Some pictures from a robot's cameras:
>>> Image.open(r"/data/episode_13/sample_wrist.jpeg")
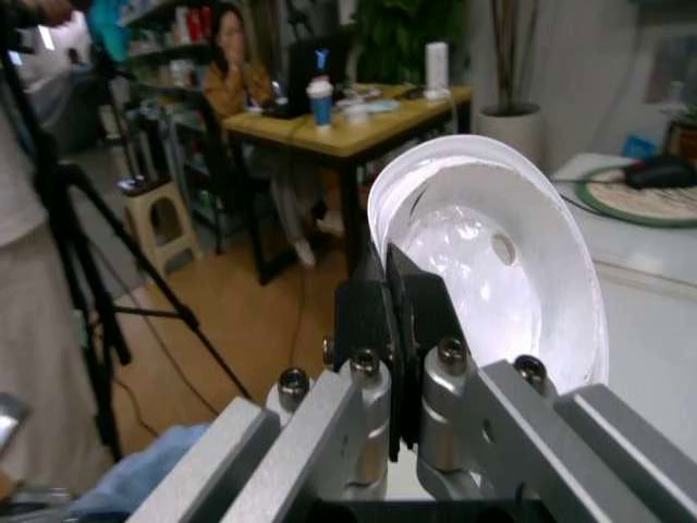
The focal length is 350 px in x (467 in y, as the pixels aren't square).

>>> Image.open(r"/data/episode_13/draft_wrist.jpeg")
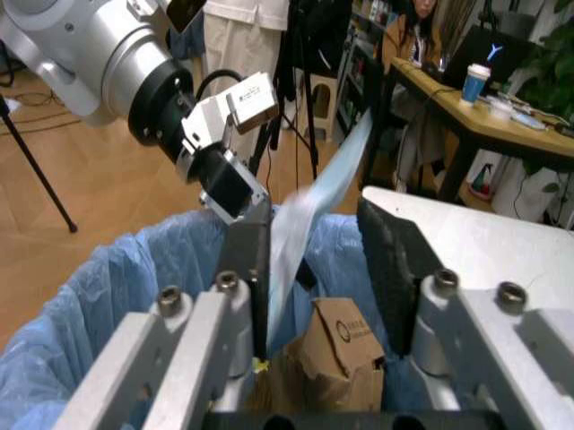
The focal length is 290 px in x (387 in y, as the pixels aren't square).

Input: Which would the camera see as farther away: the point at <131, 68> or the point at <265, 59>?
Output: point at <265, 59>
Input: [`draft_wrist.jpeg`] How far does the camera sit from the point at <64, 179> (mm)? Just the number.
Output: 1663
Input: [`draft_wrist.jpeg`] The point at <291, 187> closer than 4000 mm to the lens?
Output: Yes
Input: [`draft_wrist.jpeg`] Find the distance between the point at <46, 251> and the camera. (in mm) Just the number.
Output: 1293
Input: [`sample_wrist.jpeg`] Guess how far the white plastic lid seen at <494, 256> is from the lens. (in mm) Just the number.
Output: 169
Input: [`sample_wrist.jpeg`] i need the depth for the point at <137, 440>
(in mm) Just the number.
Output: 1396
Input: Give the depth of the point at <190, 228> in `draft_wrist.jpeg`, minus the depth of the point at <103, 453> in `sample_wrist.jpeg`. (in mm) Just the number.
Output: -582
